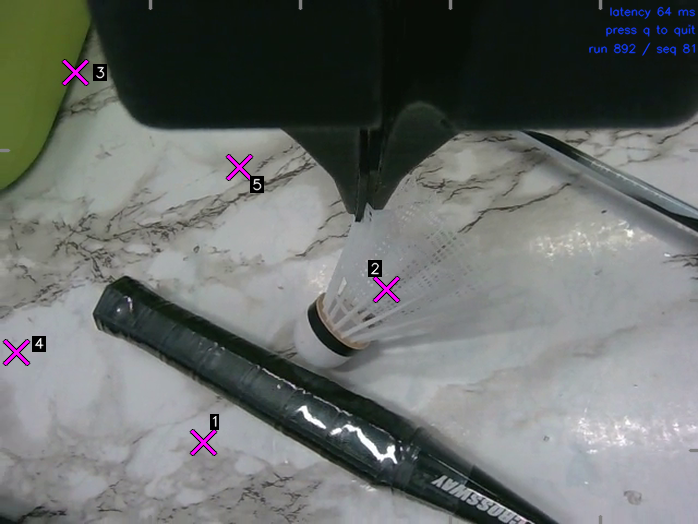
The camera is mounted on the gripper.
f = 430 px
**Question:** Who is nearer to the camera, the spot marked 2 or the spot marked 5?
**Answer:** The spot marked 2

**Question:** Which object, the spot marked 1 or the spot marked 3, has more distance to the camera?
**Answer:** The spot marked 3

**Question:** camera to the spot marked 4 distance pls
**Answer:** 25.1cm

